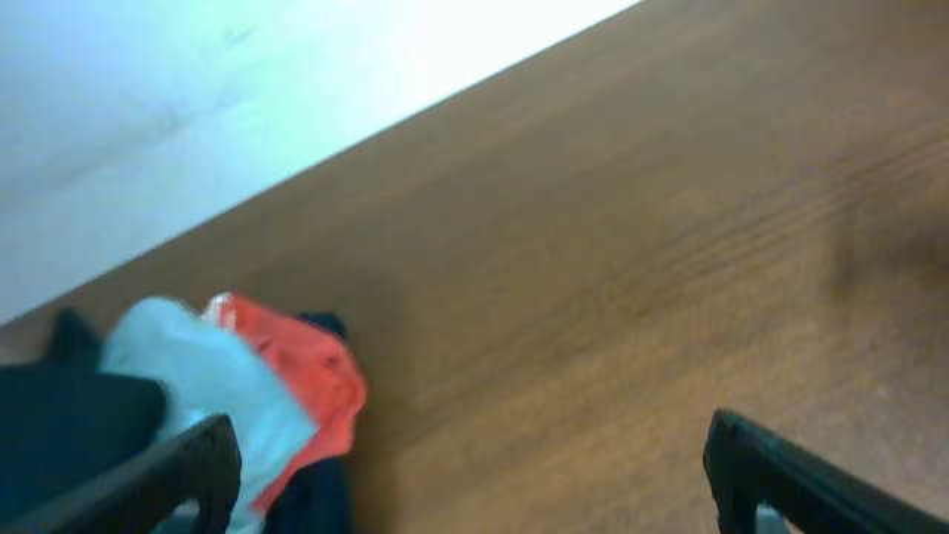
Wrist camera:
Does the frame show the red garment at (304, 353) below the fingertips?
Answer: No
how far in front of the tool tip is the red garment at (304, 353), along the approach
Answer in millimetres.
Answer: 205 mm
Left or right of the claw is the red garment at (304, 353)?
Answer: Left
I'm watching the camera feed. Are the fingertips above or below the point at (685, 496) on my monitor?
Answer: Above
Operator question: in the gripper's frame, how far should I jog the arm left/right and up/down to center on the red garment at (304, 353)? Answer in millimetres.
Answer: 119 mm left, 130 mm down
